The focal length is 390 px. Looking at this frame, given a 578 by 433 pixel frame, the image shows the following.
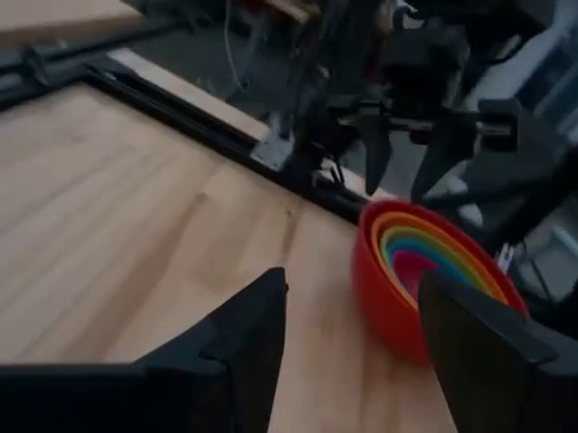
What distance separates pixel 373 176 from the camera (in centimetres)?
36.6

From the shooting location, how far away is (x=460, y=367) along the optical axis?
0.078m

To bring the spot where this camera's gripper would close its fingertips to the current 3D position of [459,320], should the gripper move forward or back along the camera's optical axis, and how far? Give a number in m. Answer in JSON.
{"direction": "back", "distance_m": 0.030}

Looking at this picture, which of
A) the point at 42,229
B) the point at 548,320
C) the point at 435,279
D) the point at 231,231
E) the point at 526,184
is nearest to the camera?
the point at 435,279

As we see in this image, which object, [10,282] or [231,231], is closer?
[10,282]

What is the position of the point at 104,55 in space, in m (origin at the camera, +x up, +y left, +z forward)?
(0.271, 0.310, 0.687)

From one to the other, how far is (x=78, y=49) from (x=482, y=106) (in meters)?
0.640

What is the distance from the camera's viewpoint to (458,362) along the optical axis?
7.9 cm

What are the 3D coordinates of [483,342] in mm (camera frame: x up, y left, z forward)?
(-23, -36, 69)

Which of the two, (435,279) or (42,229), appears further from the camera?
(42,229)

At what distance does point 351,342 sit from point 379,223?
15.6 cm

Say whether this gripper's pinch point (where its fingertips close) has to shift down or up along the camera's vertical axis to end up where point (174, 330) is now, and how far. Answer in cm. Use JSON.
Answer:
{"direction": "down", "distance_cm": 8.9}

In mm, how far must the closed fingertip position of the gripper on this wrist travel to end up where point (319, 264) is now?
446

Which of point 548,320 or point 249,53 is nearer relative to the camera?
point 548,320

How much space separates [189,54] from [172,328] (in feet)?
9.892

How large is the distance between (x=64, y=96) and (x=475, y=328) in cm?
65.9

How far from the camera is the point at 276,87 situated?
332.0 cm

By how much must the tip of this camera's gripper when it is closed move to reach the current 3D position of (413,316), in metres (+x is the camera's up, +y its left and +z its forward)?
(-0.083, -0.107, 0.279)

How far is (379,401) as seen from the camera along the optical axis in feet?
1.368

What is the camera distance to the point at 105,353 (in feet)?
1.126

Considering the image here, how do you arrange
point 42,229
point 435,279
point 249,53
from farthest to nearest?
point 249,53, point 42,229, point 435,279

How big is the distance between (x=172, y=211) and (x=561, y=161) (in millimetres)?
557

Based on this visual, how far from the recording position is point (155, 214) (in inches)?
19.27

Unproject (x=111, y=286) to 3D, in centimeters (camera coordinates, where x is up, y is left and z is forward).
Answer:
(-6.8, 17.0, 39.1)

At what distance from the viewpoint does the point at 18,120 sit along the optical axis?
51.1 centimetres

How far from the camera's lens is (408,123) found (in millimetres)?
364

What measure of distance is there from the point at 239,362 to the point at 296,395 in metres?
0.357
